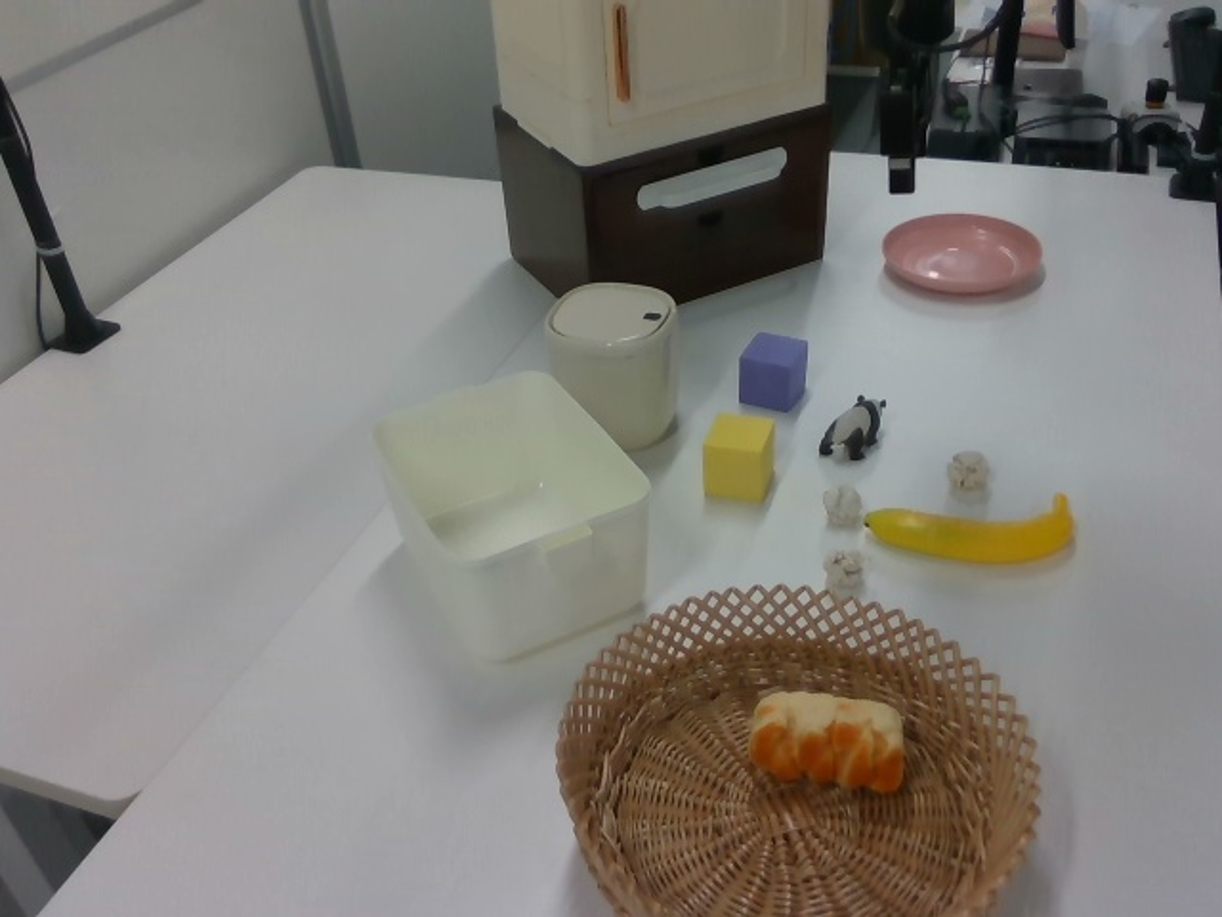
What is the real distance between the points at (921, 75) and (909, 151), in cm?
6.5
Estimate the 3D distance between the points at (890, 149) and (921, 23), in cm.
9.8
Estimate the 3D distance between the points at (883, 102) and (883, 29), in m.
0.057
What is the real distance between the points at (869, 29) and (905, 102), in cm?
6.9
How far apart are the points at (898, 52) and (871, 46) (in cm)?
2.5
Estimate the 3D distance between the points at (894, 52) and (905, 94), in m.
0.041
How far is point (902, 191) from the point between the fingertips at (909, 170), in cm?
4.2
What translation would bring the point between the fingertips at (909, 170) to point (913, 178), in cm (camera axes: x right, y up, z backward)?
-0.7, -1.6, 4.1
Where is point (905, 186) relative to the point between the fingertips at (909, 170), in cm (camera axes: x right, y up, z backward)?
-1.4, -2.3, 4.1
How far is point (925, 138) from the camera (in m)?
1.043
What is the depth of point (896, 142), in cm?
95.5
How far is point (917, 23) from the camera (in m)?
0.916
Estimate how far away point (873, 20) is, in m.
0.930
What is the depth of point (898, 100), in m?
0.925
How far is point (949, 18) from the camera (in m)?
0.926
